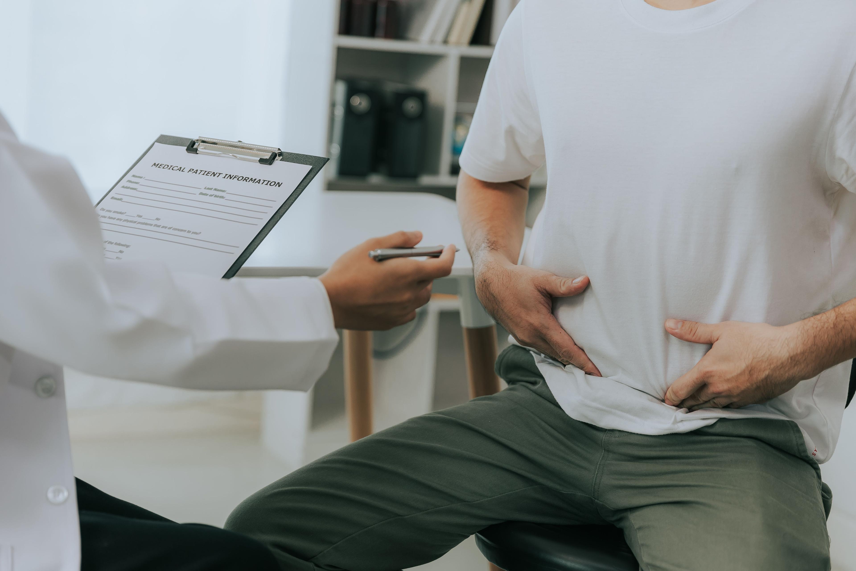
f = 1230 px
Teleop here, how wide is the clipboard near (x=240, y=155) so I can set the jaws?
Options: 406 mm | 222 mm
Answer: 222 mm
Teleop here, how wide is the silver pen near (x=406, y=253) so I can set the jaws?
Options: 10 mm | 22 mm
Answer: 10 mm
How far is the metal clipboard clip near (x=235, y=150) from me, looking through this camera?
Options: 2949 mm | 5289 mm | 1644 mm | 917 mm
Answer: 1644 mm
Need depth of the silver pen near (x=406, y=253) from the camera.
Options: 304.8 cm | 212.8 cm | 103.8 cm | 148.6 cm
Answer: 148.6 cm
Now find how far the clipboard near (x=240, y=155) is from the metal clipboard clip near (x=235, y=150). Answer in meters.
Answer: 0.017 m.
